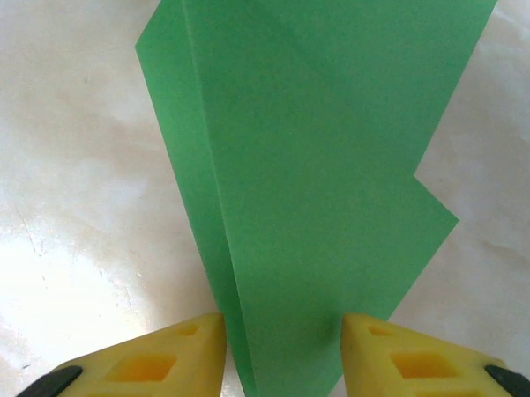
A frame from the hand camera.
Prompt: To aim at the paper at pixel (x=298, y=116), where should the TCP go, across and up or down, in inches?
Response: 0.1 in right and 2.1 in up.

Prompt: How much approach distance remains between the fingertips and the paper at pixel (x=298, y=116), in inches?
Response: Around 0.8 in.

